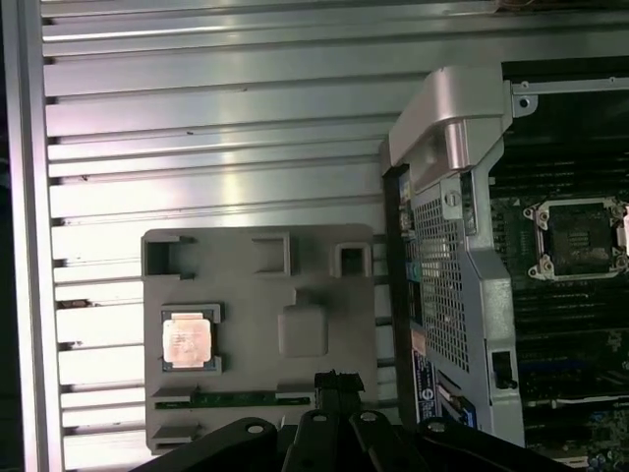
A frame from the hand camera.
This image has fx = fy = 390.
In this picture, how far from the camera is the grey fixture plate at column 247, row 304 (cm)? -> about 36.6 cm
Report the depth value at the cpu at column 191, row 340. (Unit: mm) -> about 349 mm
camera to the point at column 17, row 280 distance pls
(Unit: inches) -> about 14.4 in
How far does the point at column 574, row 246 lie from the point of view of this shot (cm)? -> about 36.1 cm
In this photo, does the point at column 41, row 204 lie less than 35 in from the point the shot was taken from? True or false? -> true
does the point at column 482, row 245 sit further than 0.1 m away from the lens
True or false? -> true
